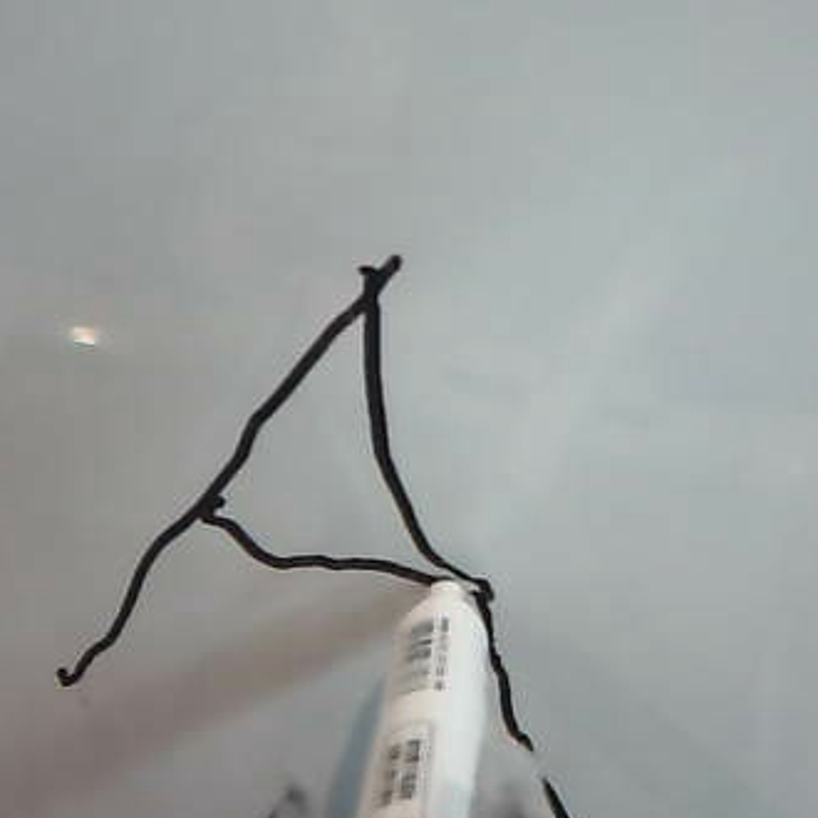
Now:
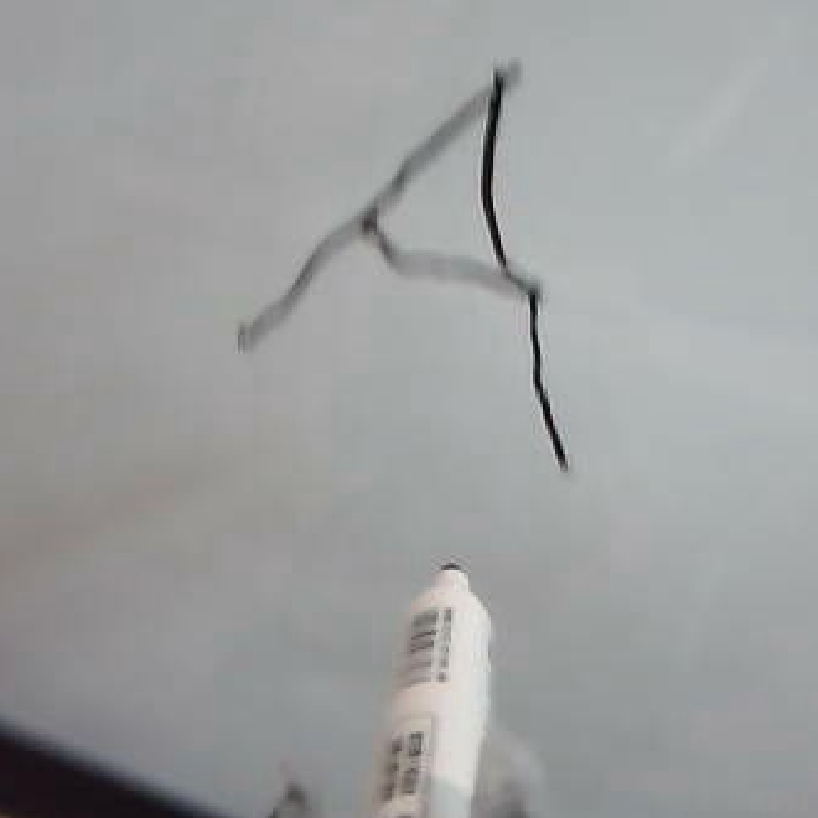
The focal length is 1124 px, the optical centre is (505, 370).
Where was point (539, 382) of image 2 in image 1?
[512, 722]
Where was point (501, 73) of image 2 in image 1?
[374, 269]
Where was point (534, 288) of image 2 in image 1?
[481, 584]
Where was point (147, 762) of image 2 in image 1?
out of view
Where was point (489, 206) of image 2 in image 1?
[389, 477]
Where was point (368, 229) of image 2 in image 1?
[213, 523]
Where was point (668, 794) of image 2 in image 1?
out of view
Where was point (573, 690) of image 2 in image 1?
out of view
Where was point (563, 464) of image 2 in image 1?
out of view
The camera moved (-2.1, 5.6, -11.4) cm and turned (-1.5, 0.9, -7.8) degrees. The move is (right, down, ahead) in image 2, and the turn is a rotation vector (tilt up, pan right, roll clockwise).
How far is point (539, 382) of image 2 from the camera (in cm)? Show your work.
Same point in image 1: (512, 722)
Lens distortion: small
Corrected for the turn = (512, 722) rotated by (1.5, -0.9, 7.8) degrees = (449, 687)
Parallax in y = 687 - 382 = 305 px
Pixels from centre = 687 - 370 = 317 px
Depth = (focal length · move down - pixels from centre · move ahead) / parallax = (1124 · 5.6 - 317 · (-11.4)) / 305 = (6294.4 - (-3613.8)) / 305 = 9908.2 / 305 = 32.5 cm
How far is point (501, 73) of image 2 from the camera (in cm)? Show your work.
Same point in image 1: (374, 269)
Lens distortion: small
Corrected for the turn = (374, 269) rotated by (1.5, -0.9, 7.8) degrees = (373, 221)
Parallax in y = 221 - 73 = 148 px
Pixels from centre = 221 - 370 = -149 px
Depth = (focal length · move down - pixels from centre · move ahead) / parallax = (1124 · 5.6 - (-149) · (-11.4)) / 148 = (6294.4 - 1698.6) / 148 = 4595.8 / 148 = 31.1 cm
